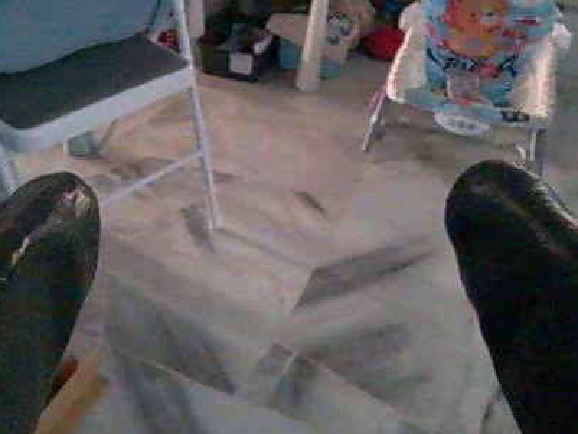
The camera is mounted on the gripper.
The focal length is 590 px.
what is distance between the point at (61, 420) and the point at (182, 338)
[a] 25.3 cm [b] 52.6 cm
[a]
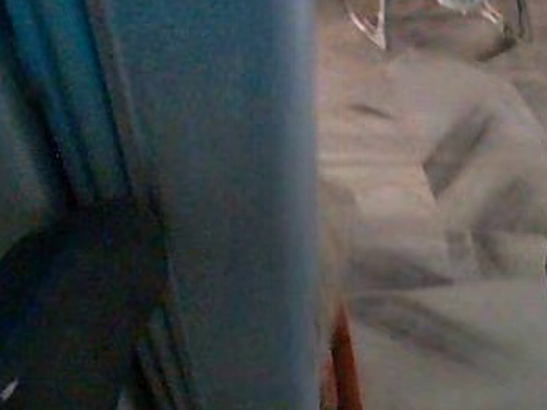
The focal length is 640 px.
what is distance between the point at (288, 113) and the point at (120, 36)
2.7 cm
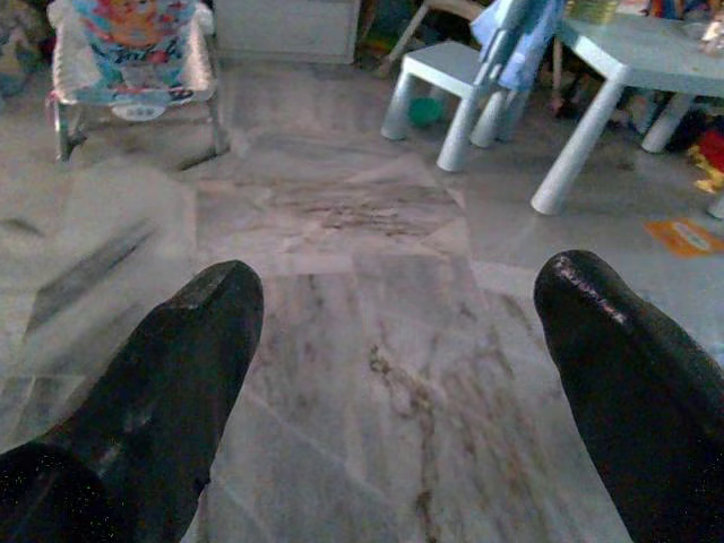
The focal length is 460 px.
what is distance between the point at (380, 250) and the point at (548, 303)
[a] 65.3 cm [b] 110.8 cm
[b]
